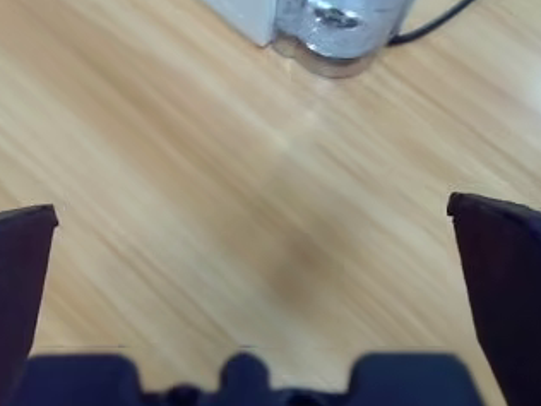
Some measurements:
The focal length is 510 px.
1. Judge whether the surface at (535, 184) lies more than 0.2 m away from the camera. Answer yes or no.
Yes
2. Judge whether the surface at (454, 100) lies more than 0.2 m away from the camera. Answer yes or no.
Yes
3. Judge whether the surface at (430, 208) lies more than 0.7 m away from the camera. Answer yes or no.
No
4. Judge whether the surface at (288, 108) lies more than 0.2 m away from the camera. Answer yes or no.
Yes
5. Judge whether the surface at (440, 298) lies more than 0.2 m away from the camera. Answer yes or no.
Yes
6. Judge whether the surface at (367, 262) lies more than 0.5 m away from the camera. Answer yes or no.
No
